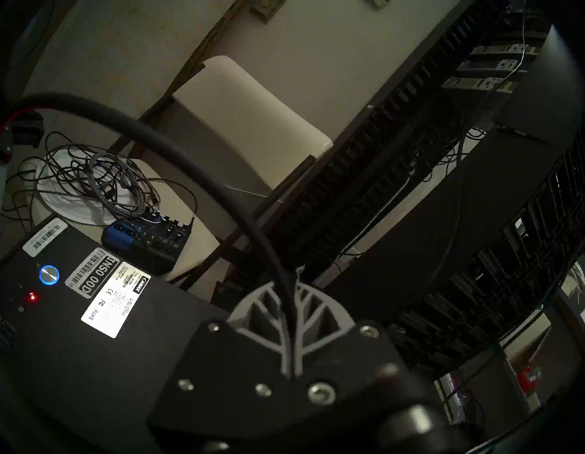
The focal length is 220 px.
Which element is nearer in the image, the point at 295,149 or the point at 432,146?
the point at 295,149

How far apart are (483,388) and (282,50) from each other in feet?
5.79

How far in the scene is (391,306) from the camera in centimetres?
29.3

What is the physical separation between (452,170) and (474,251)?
0.488ft

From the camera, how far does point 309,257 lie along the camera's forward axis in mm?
1089

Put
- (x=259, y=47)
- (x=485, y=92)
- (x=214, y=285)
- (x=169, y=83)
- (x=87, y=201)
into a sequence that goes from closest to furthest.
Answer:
(x=87, y=201)
(x=485, y=92)
(x=169, y=83)
(x=259, y=47)
(x=214, y=285)

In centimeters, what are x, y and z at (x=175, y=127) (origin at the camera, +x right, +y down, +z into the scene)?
(-47.5, -39.0, 87.2)

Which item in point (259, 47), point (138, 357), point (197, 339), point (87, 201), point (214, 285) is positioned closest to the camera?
point (197, 339)

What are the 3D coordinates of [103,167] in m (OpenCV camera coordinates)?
(-0.476, -0.137, 0.502)

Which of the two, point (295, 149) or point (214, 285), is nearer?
point (295, 149)

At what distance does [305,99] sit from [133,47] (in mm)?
646

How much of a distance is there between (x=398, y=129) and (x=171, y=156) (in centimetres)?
93.5

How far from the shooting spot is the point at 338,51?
779 millimetres

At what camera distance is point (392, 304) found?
0.29 metres

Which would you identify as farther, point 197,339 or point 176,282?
point 176,282

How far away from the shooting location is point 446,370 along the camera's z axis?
39.8 cm

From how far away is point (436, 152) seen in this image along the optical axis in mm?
846

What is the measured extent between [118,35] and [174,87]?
30.6cm

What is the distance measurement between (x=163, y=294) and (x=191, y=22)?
0.84 m

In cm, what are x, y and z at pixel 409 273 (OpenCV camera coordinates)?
(16.7, 7.3, 29.6)

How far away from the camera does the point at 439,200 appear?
12.48 inches

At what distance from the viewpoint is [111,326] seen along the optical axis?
148mm

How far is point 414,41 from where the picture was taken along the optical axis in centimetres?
74.9
